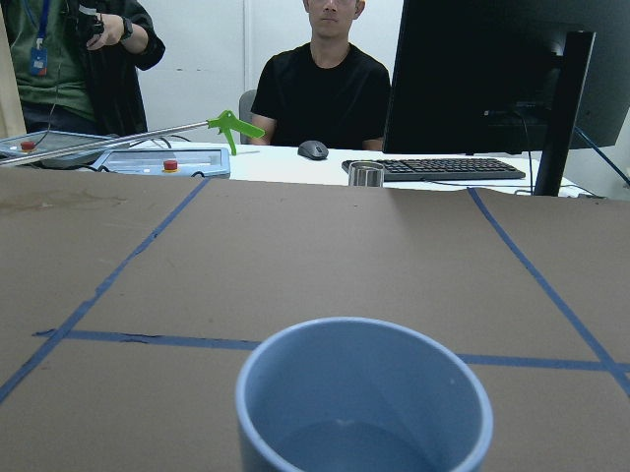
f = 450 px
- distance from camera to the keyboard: 1154mm
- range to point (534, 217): 606mm
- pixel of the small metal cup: (366, 174)
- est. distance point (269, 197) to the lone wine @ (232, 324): not visible
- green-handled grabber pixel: (230, 127)
